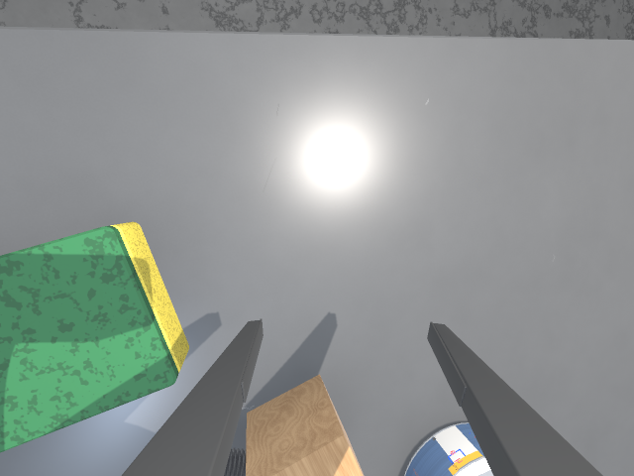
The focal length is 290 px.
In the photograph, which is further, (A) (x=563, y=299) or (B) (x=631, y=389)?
(B) (x=631, y=389)

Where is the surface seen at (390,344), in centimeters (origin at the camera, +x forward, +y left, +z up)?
(18.5, -4.7, -6.8)

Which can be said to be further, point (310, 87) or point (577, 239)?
point (577, 239)

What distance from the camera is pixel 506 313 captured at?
0.668 feet

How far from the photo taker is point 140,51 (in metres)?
0.135

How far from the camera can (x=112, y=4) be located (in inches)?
32.49

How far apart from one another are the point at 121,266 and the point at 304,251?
8.7 cm

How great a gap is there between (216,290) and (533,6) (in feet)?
5.328

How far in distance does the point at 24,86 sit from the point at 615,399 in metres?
0.443

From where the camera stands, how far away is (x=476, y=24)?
108.6cm

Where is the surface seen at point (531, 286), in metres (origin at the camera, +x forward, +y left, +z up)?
(0.206, -0.153, -0.034)

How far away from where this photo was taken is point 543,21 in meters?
1.148

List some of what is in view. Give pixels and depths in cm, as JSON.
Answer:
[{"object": "block", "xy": [299, 435], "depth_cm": 13.9}, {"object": "sponge", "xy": [82, 330], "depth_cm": 11.6}]

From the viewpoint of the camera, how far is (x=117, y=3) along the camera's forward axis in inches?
32.58

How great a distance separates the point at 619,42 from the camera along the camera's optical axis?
19.7 centimetres

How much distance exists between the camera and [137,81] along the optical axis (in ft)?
0.448

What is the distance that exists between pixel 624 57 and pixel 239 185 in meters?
0.277

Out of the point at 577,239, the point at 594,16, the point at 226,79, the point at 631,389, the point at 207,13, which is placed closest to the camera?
the point at 226,79
